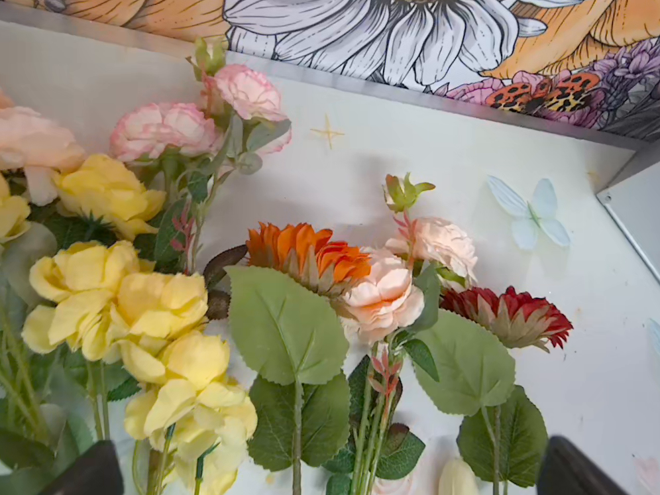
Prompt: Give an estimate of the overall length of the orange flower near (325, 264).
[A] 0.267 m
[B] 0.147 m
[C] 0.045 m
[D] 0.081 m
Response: D

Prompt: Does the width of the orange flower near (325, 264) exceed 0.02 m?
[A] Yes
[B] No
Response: A

